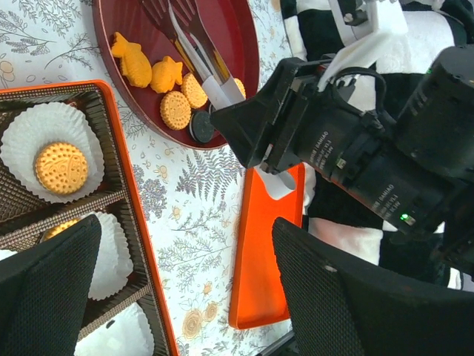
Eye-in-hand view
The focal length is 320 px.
Turning the photo upside down by spinning it 180 degrees, on which side would the fish-shaped cookie located at (126, 50) appear, right or left?
Answer:
right
If the image is covered over from the top downward, is the fish-shaped cookie located at (126, 50) hidden before the orange cookie located at (173, 105)?
Answer:
yes
